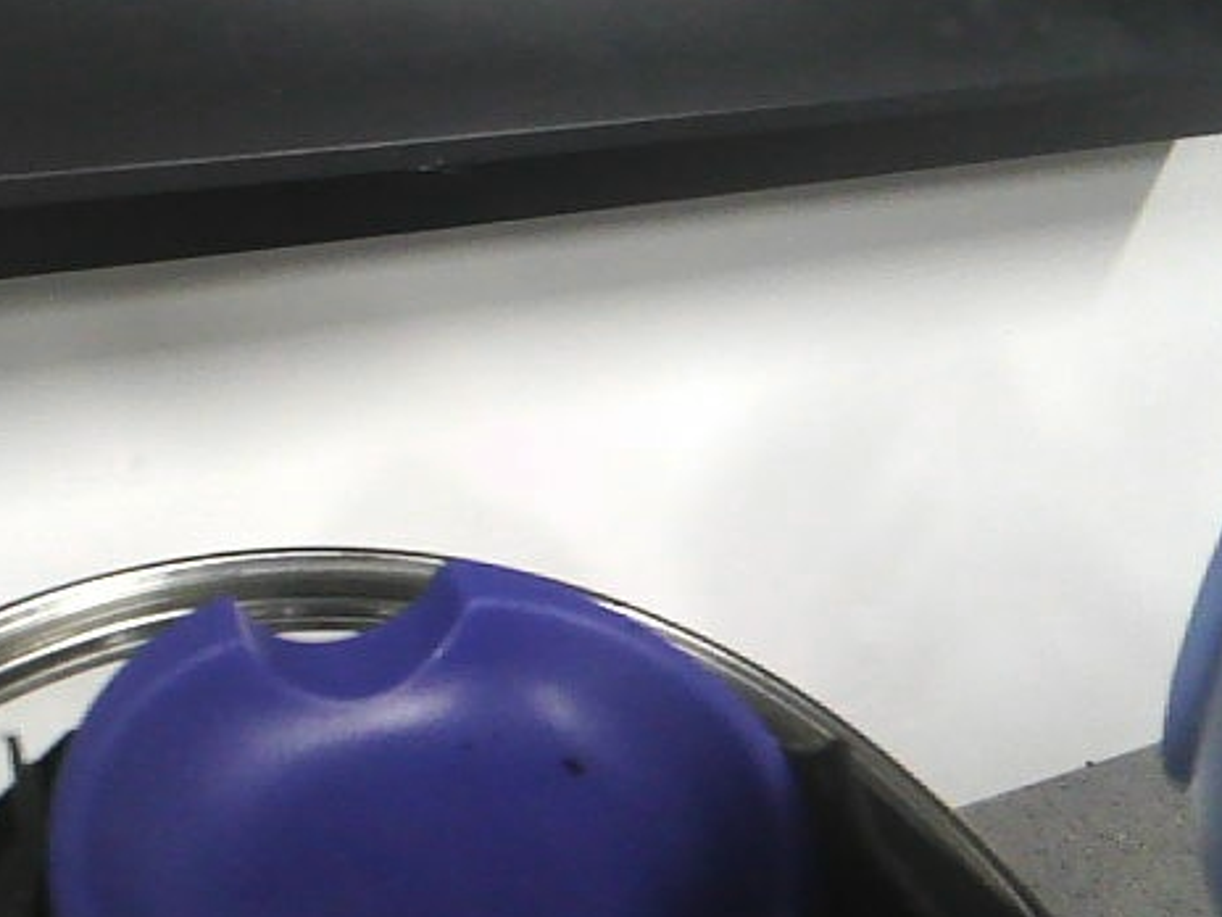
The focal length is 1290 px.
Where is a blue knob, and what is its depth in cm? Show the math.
Location: (446, 873)
Opposite edges: (51, 852), (804, 852)
Apparent size = 804 - 51 = 753 px
Actual size ~ 5.5 cm
Depth = focal length * actual size / apparent size = 1290 * 5.5 / 753 = 9.4 cm
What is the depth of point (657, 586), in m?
0.44
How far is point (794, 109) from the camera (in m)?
0.32
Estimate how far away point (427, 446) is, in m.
0.39
